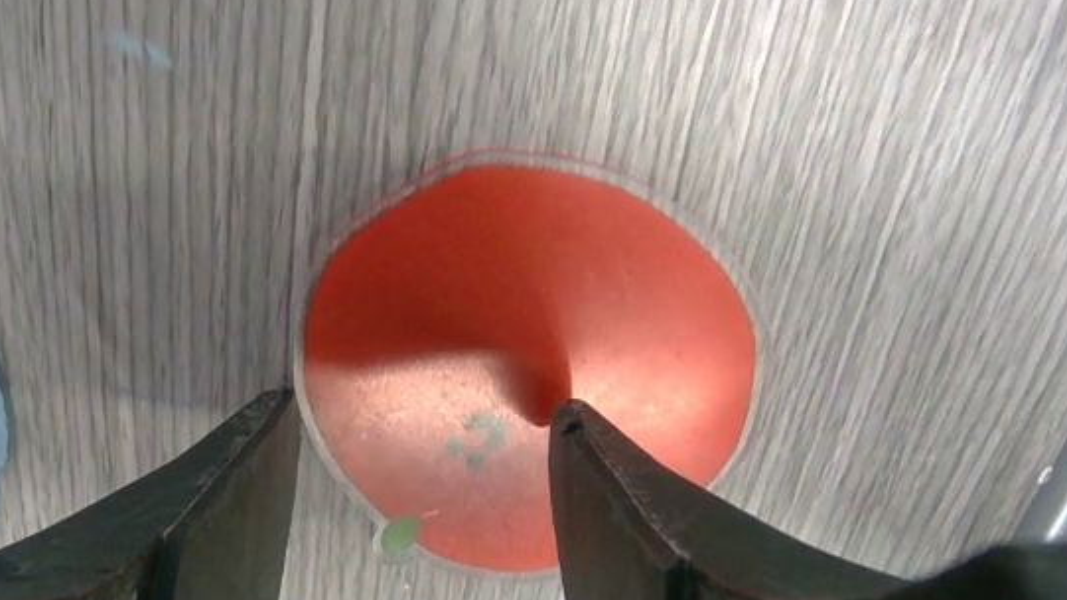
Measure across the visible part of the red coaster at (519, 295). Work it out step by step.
Actual size ≈ 7.6 cm
Edges: (331, 462), (712, 257)
Size in the image = √((712 - 331)² + (462 - 257)²) = 433 px
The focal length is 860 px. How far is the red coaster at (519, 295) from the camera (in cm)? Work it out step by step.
Depth = focal length × actual size / size in the image = 860 × 7.6 / 433 = 15.1 cm
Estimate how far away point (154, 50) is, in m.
0.122
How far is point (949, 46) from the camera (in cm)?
13.1
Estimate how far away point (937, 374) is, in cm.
15.9
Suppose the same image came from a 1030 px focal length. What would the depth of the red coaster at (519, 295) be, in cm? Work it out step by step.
Depth = focal length × actual size / size in the image = 1030 × 7.6 / 433 = 18.1 cm
